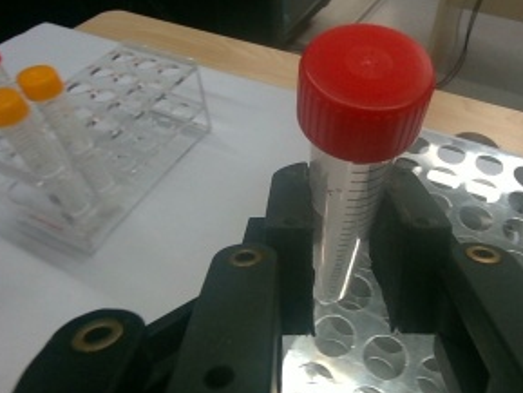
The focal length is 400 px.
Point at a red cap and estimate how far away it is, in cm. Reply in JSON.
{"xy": [368, 76], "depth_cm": 5.4}
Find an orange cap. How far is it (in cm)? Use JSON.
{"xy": [2, 105], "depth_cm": 20.1}
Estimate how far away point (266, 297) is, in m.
0.061
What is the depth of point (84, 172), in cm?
25.8
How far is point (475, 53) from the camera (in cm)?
180.5
